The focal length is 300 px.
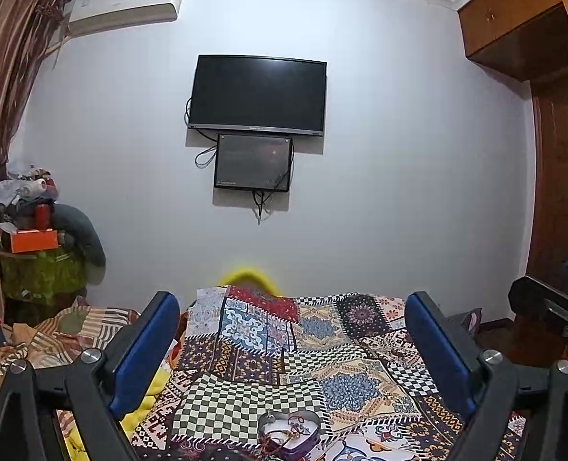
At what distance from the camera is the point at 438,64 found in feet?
5.08

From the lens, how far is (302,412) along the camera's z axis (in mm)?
439

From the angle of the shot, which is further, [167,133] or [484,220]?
[484,220]

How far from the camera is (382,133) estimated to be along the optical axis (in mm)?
1590

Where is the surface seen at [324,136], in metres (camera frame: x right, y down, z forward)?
(0.226, -0.523, 1.574)

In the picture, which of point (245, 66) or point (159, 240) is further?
point (159, 240)

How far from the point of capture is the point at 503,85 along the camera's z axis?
1.60 metres

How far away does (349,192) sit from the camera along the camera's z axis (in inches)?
64.00

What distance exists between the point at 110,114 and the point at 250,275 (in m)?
1.30

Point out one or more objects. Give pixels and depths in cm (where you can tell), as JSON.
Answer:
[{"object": "small purple heart-shaped tin", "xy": [289, 433], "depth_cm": 39.1}, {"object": "cluttered stand", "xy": [37, 250]}, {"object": "patchwork bedspread", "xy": [340, 364], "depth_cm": 63.2}, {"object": "TV", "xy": [259, 94], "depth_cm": 145.5}]

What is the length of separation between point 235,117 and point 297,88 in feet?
1.22

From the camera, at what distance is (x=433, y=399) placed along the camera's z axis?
465 mm

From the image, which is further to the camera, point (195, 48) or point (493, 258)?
point (493, 258)

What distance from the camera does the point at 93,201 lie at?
1.52 metres

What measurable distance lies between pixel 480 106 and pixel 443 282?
4.155ft

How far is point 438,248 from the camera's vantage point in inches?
67.47

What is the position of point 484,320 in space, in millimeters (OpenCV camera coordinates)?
(1556, 729, 1843)

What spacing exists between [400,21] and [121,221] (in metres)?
2.20
